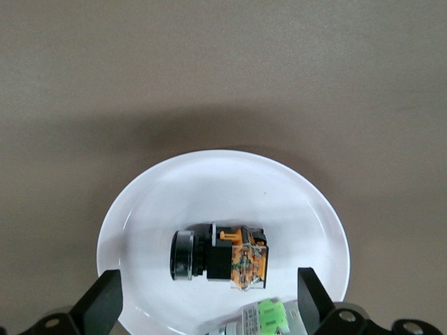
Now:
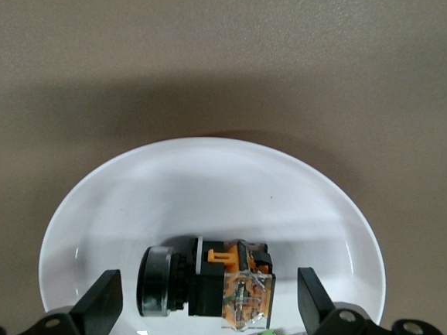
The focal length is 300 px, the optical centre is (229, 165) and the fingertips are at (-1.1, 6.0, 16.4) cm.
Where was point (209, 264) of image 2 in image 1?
[221, 240]
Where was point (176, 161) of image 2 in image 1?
[196, 168]
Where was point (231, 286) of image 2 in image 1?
[237, 255]
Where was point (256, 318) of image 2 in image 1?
[255, 280]
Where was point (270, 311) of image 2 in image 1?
[265, 274]
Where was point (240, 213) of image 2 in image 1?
[243, 204]
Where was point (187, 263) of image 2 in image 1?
[205, 239]
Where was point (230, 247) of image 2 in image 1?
[236, 230]
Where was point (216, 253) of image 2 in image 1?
[225, 234]
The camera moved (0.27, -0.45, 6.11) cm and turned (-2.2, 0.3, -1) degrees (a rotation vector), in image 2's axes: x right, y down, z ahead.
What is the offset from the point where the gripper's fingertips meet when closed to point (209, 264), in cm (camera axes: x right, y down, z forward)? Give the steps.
Same point in image 1: (221, 240)
Lens distortion: small
Without the rotation = (221, 240) rotated by (2.2, -0.3, 1) degrees = (218, 228)
Shift in y = 228 - 264 = -36 px
Pixels from centre = 228 - 165 = 63 px
Depth = (focal length · move down - pixels from centre · move ahead) / shift = (300 · (-0.45) - 63 · 6.11) / (-36) = (-135 - 384.93) / (-36) = -519.93 / (-36) = 14.4 cm
Right of the camera = (x - centre x) · depth / focal length = (209 - 229) · 14.4 / 300 = -1.0 cm
Down from the camera = (y - centre y) · depth / focal length = (264 - 165) · 14.4 / 300 = 4.8 cm
Offset = (right, down, depth) - fingertips = (-1.0, 4.8, 14.4) - (-1.1, 6.0, 16.4) = (0.1, -1.2, -2.0) cm
Between the fingers? maybe
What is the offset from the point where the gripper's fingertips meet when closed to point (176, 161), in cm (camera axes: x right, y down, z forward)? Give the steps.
Same point in image 1: (196, 168)
Lens distortion: small, but the parallax is too slight for a reliable depth
Depth by eye ≈ 15.0 cm
Right of the camera = (x - centre x) · depth / focal length = (176 - 229) · 15.0 / 300 = -2.6 cm
Down from the camera = (y - centre y) · depth / focal length = (161 - 165) · 15.0 / 300 = -0.2 cm
Offset = (right, down, depth) - fingertips = (-2.6, -0.2, 15.0) - (-1.1, 6.0, 16.4) = (-1.5, -6.2, -1.4) cm
Between the fingers? no
